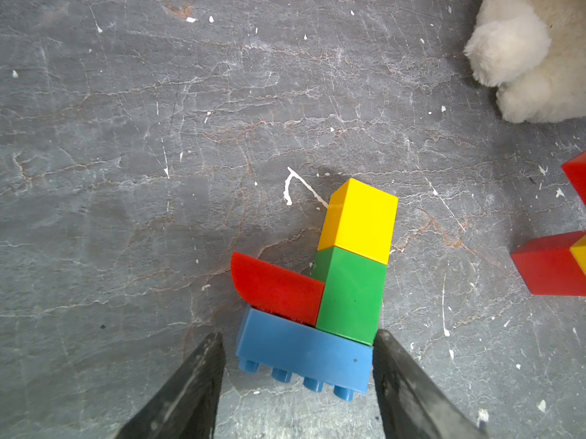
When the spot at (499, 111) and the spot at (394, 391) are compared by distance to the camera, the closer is the spot at (394, 391).
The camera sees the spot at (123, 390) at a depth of 12.4 centimeters.
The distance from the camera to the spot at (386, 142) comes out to 18.9 centimeters.
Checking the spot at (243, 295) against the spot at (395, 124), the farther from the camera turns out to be the spot at (395, 124).
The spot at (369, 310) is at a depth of 12.6 centimeters.
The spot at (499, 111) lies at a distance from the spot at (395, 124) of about 12.2 centimeters.
